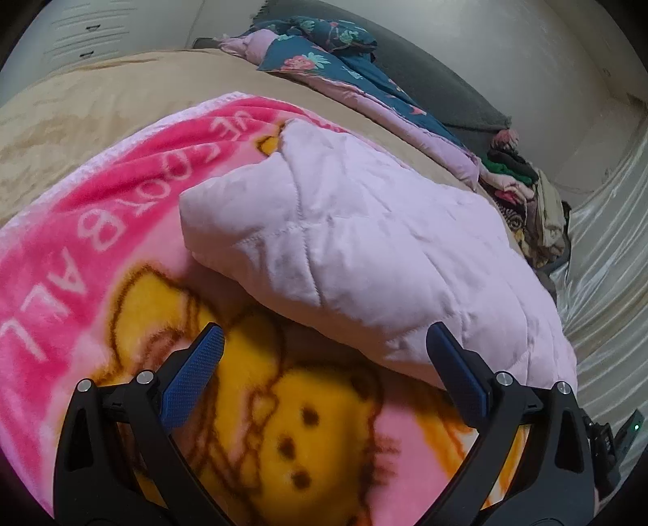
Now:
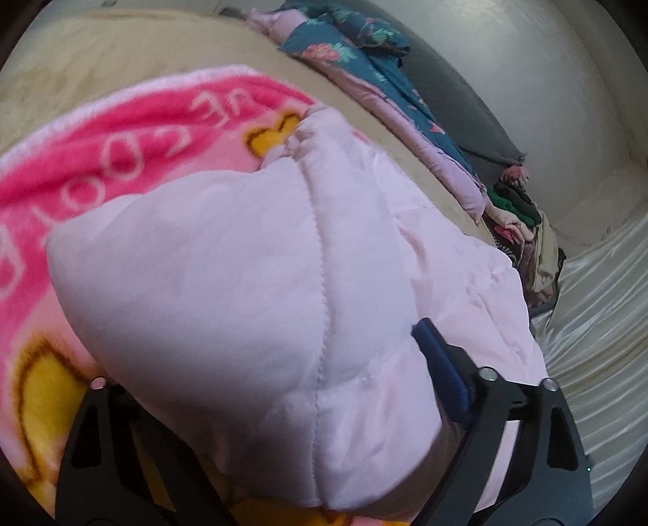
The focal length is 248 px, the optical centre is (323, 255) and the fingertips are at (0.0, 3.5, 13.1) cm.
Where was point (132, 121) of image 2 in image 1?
[170, 144]
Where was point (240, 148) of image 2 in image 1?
[255, 152]
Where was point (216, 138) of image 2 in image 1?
[236, 148]
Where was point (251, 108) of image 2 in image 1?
[253, 124]
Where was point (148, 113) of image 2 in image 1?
[181, 137]
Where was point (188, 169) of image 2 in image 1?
[223, 169]
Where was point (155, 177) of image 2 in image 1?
[202, 176]
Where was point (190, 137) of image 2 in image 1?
[219, 148]
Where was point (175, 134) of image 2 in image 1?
[209, 147]
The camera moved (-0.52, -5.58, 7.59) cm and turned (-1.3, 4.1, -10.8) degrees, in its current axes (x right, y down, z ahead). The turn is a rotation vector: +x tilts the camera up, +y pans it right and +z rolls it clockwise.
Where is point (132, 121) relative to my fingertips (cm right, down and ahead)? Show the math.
Same point in image 1: (170, 144)
Lens distortion: too large to triangulate
Depth by eye: about 13.7 cm
Right of the camera: about -15.9 cm
Down from the camera: about -11.1 cm
Offset = (right, down, depth) - fingertips = (-15.9, -11.1, 13.7) - (0.0, 3.5, 13.1) = (-15.9, -14.6, 0.6) cm
Between the fingers? no
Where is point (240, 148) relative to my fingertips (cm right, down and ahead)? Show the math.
Same point in image 1: (255, 152)
Lens distortion: too large to triangulate
Depth by eye: about 20.7 cm
Right of the camera: about -7.7 cm
Down from the camera: about -10.0 cm
Offset = (right, down, depth) - fingertips = (-7.7, -10.0, 20.7) - (0.0, 3.5, 13.1) = (-7.7, -13.5, 7.6) cm
Between the fingers? no
